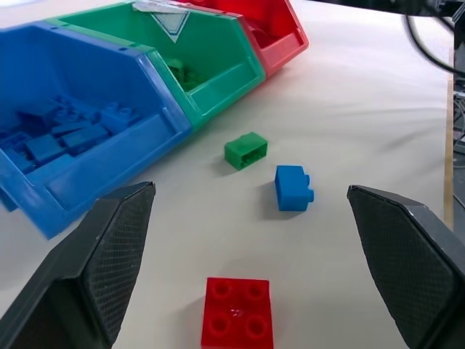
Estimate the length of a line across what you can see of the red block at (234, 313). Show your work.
Physical span: about 3.0 cm
Edge pixels: (203, 313), (271, 313)
Span in pixels = 271 - 203 = 68 px
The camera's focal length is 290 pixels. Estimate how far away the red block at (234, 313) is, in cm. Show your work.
Depth = focal length * physical span / span in pixels = 290 * 3.0 / 68 = 12.8 cm
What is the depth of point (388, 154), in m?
0.253
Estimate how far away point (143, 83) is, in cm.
20.9
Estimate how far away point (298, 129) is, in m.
0.281
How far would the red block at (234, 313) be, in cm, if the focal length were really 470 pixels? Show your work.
Depth = focal length * physical span / span in pixels = 470 * 3.0 / 68 = 20.7 cm
